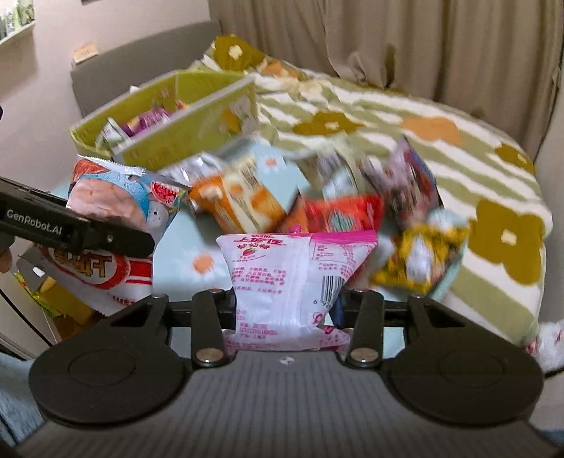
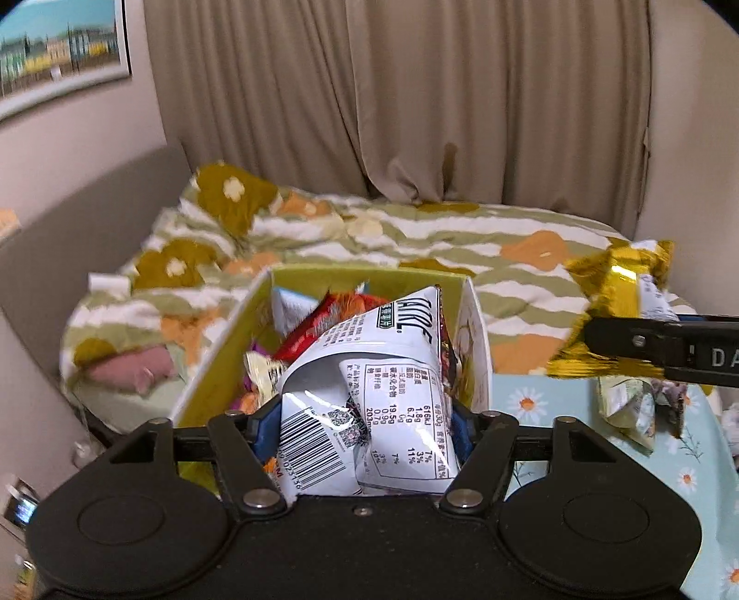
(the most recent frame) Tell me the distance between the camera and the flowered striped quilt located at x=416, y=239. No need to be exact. 107cm
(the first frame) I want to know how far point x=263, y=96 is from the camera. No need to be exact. 113cm
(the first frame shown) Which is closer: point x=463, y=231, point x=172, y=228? Point x=463, y=231
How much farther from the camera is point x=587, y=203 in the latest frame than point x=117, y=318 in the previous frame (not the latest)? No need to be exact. 111cm
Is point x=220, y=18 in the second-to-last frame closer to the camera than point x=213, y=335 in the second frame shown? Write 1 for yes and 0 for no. 0
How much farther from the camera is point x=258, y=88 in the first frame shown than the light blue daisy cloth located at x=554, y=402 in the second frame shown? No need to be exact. 77cm
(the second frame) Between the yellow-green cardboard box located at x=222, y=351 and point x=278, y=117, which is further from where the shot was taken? Point x=278, y=117
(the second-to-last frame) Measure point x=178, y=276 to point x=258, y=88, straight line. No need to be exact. 110cm
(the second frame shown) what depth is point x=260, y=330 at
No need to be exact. 39cm
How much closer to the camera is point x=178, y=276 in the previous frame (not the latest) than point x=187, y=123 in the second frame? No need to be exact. 94cm
